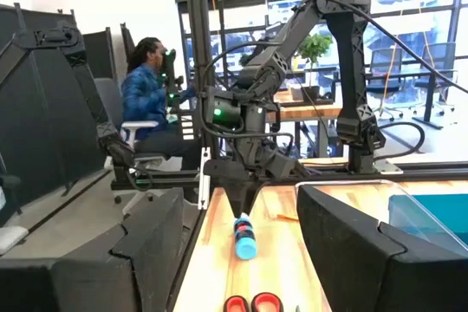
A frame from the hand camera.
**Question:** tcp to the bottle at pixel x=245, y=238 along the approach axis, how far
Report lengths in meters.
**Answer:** 0.277

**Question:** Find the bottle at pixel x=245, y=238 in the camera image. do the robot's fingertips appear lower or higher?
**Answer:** higher

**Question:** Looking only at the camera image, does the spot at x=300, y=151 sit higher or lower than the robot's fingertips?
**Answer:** higher

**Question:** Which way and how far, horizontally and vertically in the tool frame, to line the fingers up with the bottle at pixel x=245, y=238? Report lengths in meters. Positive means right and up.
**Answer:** 0.031, -0.228

